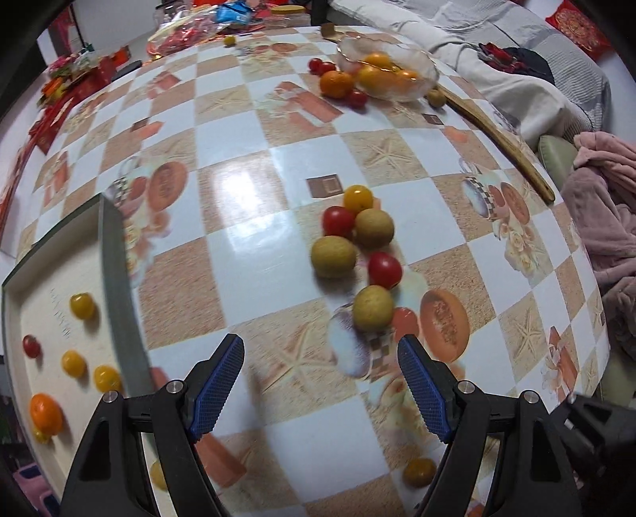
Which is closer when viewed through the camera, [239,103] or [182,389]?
[182,389]

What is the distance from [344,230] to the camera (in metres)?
0.153

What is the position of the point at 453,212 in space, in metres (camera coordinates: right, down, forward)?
(0.113, -0.050, 0.182)

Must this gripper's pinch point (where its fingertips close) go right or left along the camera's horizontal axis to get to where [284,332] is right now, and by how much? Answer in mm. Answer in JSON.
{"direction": "left", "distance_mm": 22}

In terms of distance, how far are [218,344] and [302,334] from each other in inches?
2.11

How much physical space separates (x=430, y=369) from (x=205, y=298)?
13.4cm

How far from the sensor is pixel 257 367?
136 millimetres

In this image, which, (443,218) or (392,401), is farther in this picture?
(443,218)

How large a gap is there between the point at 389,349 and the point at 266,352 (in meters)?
0.077

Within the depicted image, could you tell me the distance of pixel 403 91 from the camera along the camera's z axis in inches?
7.71

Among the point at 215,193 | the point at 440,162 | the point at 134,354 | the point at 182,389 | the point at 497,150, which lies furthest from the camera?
the point at 497,150

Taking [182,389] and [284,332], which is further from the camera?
[284,332]

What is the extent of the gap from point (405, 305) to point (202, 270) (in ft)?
0.450

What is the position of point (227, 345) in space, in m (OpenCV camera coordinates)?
(-0.042, 0.033, 0.101)

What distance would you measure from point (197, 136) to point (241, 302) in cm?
16.7

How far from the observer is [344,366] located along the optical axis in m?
0.141

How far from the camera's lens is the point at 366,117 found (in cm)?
21.0

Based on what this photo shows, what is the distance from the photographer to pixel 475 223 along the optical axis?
0.181m

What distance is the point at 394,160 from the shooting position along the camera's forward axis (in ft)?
0.636

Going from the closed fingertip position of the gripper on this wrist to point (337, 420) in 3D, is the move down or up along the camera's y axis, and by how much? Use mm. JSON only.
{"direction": "down", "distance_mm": 56}

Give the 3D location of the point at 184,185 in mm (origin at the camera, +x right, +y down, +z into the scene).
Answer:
(-111, -71, 169)

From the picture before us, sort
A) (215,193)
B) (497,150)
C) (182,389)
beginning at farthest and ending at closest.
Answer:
1. (497,150)
2. (215,193)
3. (182,389)

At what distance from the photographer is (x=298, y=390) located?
0.134 metres

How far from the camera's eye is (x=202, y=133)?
0.617 feet

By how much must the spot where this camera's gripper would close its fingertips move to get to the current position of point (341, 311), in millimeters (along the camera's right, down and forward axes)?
(13, -10, 20)

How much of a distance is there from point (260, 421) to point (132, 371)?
8.3 centimetres

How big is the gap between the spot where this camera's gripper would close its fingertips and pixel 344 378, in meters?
0.035
